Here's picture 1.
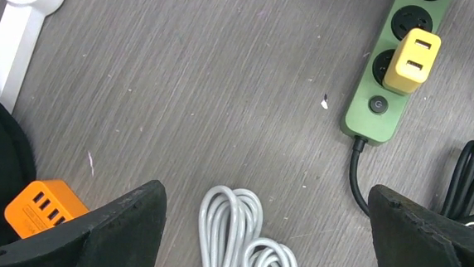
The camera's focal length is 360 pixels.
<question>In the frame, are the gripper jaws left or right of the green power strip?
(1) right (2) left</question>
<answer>2</answer>
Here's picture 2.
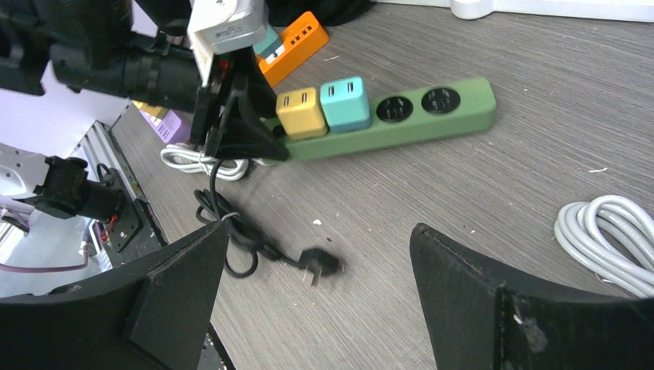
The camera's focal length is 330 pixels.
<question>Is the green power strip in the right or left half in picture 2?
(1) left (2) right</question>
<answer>2</answer>
